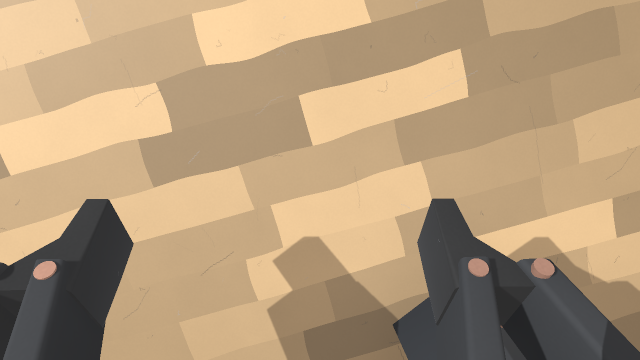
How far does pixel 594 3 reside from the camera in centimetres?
16.1

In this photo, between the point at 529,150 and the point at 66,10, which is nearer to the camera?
the point at 66,10

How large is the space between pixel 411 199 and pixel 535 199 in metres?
0.054

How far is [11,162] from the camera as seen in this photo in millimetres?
158

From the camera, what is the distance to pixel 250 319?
0.578 feet

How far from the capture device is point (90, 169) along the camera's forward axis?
160mm

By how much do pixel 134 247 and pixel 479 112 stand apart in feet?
0.497

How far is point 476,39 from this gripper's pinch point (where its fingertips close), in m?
0.110

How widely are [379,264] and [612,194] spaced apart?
10.5cm

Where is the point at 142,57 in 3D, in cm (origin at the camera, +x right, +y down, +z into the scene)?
(-6.7, -4.6, 15.4)

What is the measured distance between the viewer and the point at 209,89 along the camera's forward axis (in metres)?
0.158

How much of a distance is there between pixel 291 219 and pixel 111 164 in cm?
7.4

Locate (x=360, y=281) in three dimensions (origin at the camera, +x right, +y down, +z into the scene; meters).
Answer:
(0.018, 0.044, 0.176)

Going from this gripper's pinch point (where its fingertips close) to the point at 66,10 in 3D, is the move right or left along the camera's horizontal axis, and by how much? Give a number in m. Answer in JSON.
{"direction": "left", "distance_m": 0.080}

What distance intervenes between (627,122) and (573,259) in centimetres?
6.2

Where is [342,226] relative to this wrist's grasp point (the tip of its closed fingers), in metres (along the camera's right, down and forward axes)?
(0.022, 0.007, 0.054)

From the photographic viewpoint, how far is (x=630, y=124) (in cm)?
17.1

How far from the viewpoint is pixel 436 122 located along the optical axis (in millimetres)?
166

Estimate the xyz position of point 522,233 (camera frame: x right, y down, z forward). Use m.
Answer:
(0.088, 0.023, 0.177)

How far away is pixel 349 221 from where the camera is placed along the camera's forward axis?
17.1 centimetres

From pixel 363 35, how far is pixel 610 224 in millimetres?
136

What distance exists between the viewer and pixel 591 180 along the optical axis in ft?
0.572
